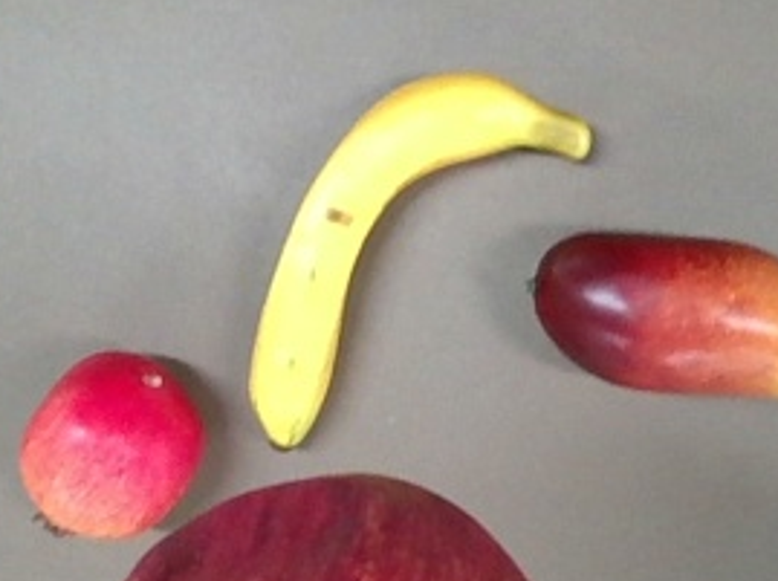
**Camera distance of the banana at (x=435, y=122) (centimeters)?**
46.4 centimeters

**width of the small round red apple at (x=114, y=446) (centimeters)?**
8.0 centimeters

**How far away does the small round red apple at (x=114, y=446) sit from the point where this was shot (centimeters)?**
45.8 centimeters

